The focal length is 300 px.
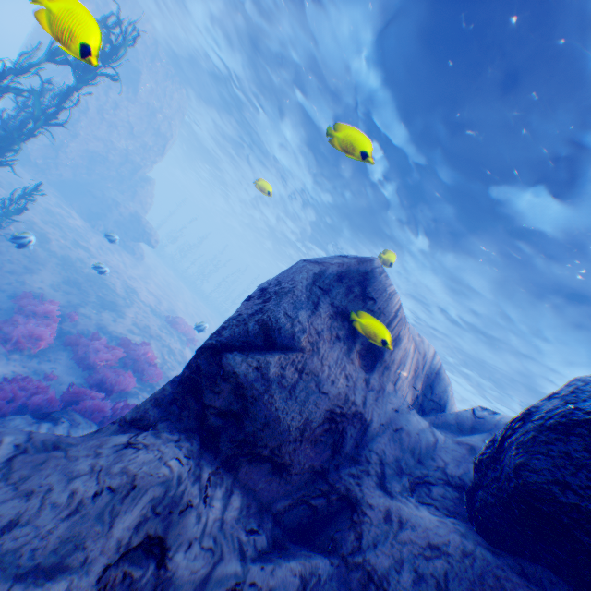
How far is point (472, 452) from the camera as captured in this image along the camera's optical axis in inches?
179

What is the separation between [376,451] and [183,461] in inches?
102

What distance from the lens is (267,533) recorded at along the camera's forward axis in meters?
3.64

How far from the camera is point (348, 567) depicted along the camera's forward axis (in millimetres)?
3260

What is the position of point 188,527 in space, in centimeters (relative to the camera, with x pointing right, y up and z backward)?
(-109, -238, -303)

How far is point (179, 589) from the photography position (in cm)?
277

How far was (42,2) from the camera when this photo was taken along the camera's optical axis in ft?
8.17

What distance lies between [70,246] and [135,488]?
16172 millimetres

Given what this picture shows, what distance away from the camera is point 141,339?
1211 centimetres

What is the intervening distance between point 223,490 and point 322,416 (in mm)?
1479

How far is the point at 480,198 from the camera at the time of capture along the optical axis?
10297mm

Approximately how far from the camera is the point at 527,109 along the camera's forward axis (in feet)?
24.1

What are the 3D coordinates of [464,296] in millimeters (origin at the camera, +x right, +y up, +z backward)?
(8840, -73, -15500)

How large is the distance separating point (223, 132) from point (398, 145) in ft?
61.5

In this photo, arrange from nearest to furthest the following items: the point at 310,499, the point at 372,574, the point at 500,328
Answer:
the point at 372,574
the point at 310,499
the point at 500,328

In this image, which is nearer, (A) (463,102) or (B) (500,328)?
(A) (463,102)

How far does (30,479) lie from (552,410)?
5.35m

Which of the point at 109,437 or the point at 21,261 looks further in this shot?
the point at 21,261

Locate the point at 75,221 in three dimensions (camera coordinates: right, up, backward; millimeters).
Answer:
(-14266, 4815, -19141)

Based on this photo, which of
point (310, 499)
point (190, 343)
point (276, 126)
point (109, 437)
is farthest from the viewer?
point (190, 343)

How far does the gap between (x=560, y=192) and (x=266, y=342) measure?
31.0 feet

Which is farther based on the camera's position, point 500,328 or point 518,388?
point 518,388

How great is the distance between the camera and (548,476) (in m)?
2.74
